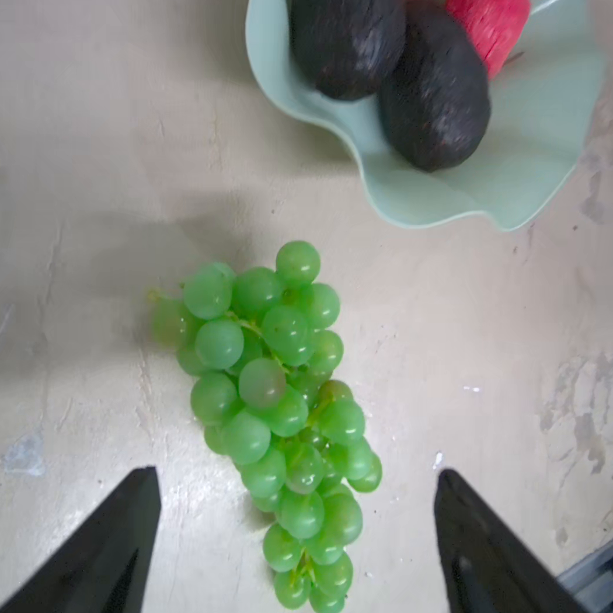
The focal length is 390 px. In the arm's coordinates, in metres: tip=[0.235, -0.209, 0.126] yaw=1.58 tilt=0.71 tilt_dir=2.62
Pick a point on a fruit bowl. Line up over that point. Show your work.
Fruit bowl: pixel (504, 184)
Where the gripper would land: (229, 435)
Offset right in the picture ≈ 0.156 m
Offset up in the picture ≈ 0.112 m
Picture right, in the arm's axes = (cos(yaw), sin(yaw)) = (cos(1.58), sin(1.58)) = (-0.009, 1.000)
Picture up, in the arm's axes = (-sin(yaw), cos(yaw)) = (-1.000, -0.009)
Move = offset right · picture right + offset up · picture up = 0.156 · (-0.009, 1.000) + 0.112 · (-1.000, -0.009) = (-0.113, 0.155) m
New position = tip + move = (0.235, -0.209) + (-0.113, 0.155) = (0.122, -0.054) m
Distance to move = √((-0.113)² + 0.155²) = 0.192 m
Lined up before the move (within 0.02 m)? 0.192 ≥ 0.02, so no
